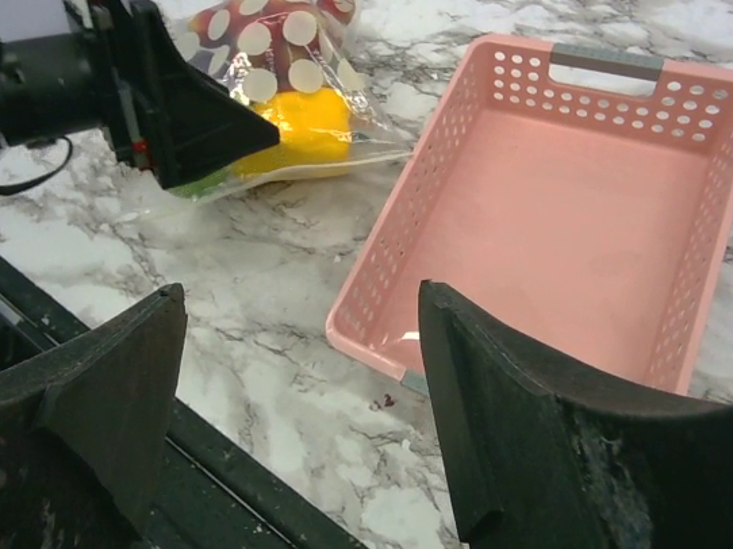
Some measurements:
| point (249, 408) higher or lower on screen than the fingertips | lower |
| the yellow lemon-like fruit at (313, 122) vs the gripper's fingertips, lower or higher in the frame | higher |
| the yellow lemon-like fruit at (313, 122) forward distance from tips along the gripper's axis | 26cm |
